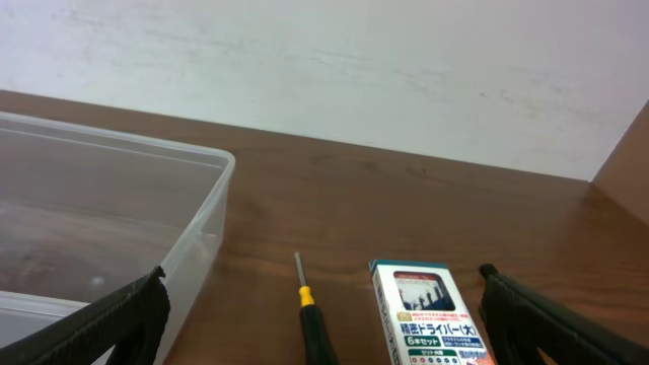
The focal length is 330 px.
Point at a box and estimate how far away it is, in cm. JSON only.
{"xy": [429, 325], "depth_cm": 27.3}
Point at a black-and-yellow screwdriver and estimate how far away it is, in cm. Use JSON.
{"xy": [318, 340], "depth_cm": 26.5}
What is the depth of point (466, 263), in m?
0.386
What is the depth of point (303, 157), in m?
0.551
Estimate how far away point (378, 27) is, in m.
0.505
